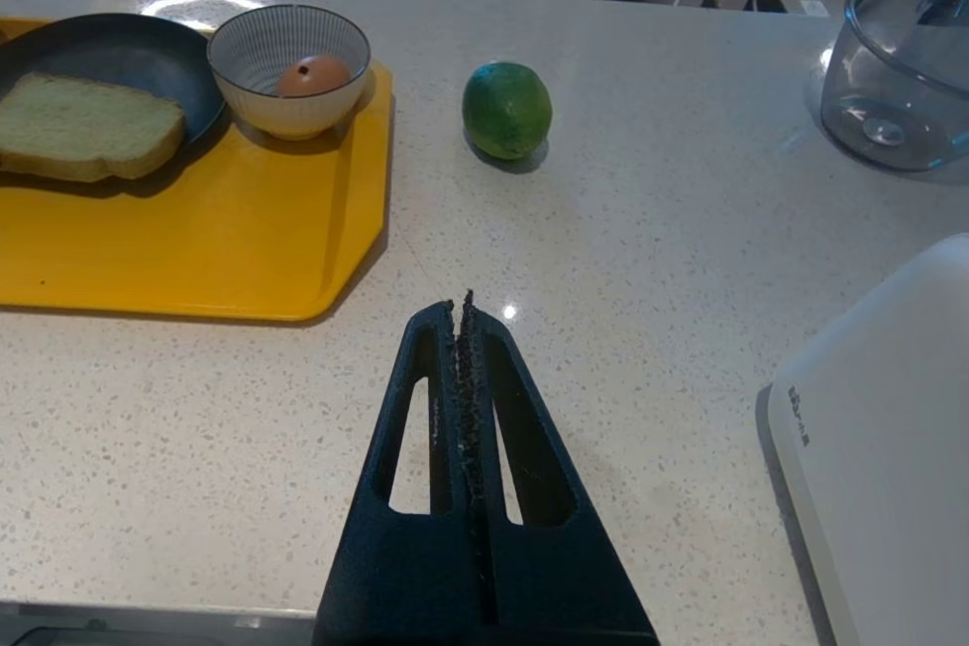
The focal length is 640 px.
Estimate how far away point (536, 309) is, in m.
0.426
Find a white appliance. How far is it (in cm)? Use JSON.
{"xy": [906, 447], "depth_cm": 27.0}
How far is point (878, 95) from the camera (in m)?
0.489
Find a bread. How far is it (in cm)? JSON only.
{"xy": [72, 126], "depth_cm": 44.8}
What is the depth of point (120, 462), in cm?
35.5
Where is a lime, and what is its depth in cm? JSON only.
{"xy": [505, 107], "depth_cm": 45.7}
